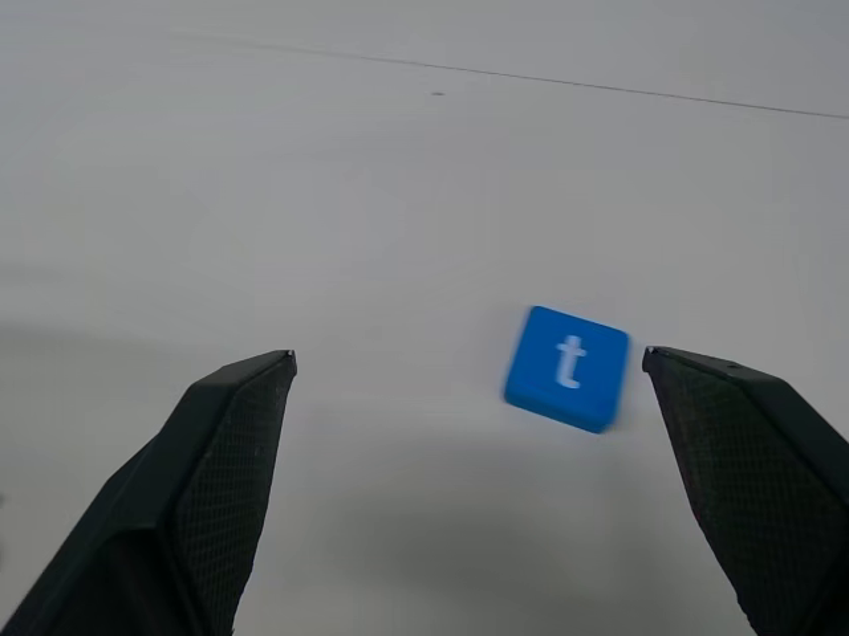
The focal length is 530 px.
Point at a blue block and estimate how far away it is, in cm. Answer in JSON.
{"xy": [567, 371], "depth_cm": 16.3}
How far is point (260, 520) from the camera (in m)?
0.083
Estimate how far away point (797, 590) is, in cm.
6.3
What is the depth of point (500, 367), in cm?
17.1
